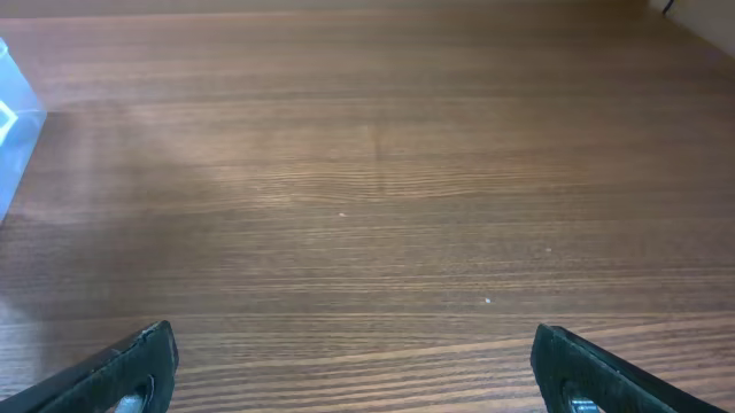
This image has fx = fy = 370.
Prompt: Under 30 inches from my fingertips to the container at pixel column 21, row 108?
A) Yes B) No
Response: A

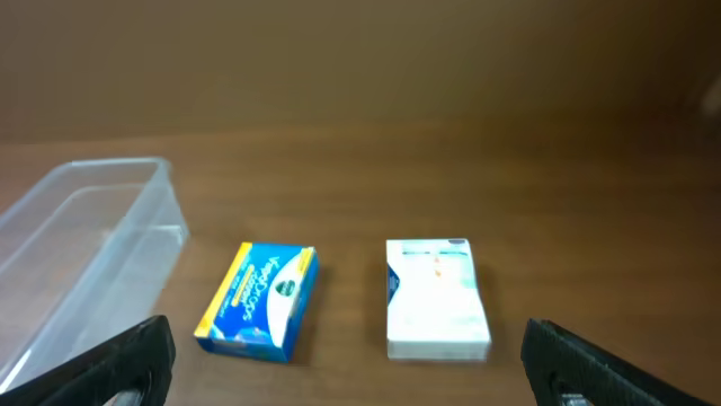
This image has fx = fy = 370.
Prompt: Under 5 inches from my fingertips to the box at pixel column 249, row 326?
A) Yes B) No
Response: B

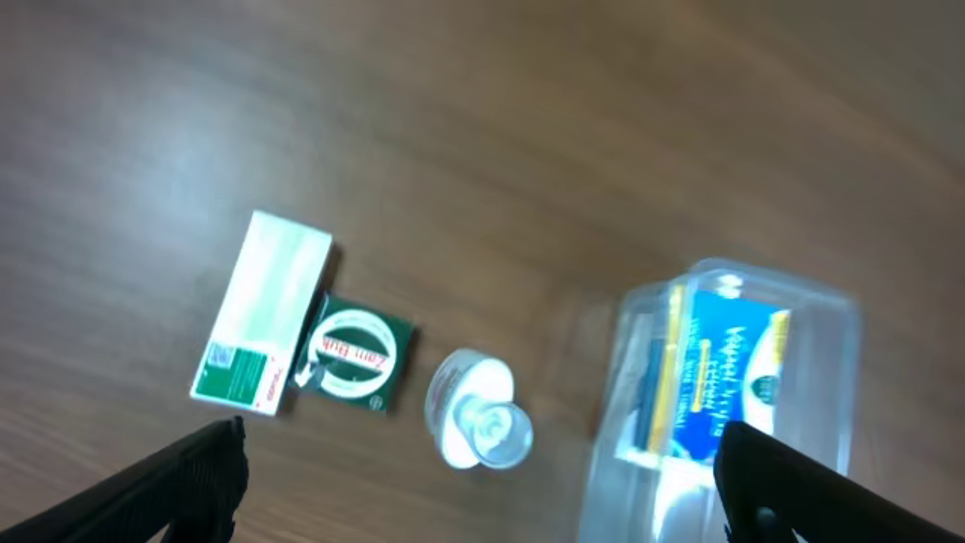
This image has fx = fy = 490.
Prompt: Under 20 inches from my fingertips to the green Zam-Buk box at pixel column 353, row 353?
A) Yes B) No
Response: A

